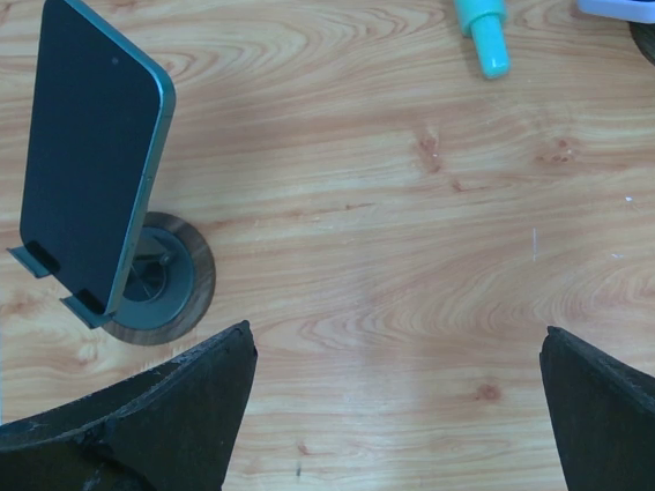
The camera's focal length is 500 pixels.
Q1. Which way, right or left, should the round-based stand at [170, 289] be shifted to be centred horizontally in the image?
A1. right

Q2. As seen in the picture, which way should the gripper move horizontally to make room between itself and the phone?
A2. right

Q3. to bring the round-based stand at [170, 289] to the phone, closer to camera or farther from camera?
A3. closer

